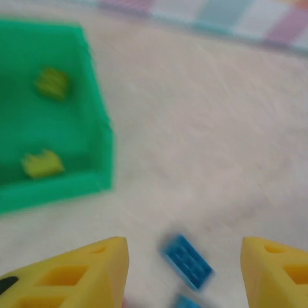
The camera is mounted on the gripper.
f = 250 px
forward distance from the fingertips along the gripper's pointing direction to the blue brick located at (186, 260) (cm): 14.5
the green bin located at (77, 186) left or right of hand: left
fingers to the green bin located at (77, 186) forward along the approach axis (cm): 15.0
